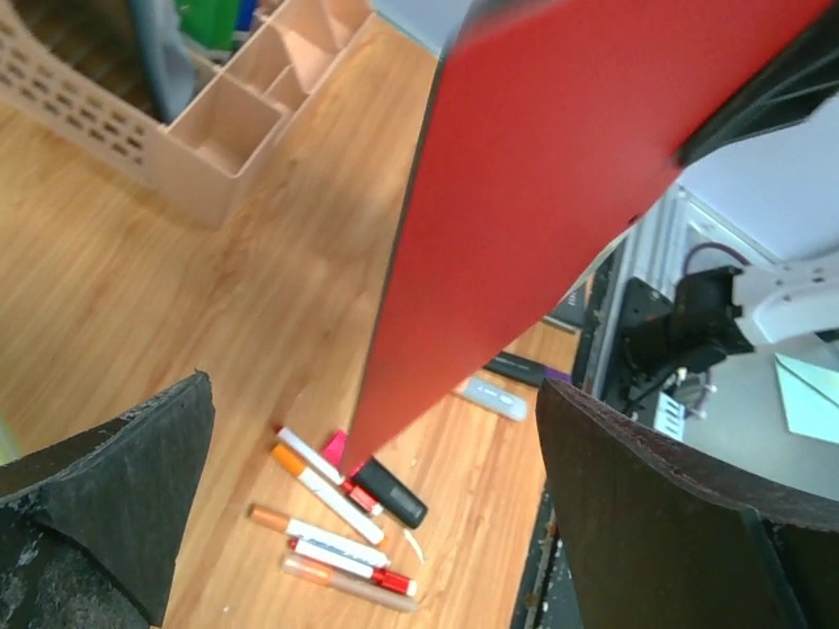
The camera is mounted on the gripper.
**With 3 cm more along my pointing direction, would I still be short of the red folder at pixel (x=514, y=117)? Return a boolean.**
True

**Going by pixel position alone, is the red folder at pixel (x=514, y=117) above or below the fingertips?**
The red folder at pixel (x=514, y=117) appears above the fingertips in the frame.

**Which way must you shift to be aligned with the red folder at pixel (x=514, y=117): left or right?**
Looks like right.

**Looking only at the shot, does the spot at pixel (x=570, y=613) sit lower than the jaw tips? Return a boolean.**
True.

